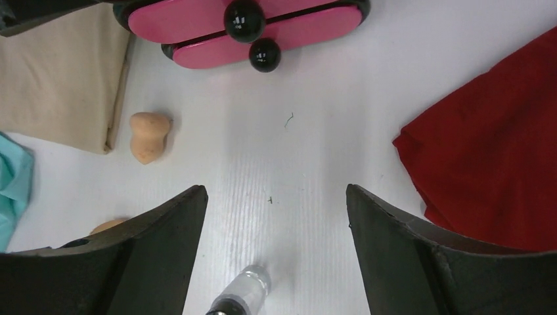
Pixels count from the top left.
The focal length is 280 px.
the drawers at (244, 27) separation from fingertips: 123 mm.
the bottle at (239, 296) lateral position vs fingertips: Left by 28 mm.
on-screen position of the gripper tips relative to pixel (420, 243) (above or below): Above.
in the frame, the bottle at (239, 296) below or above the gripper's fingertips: Below.
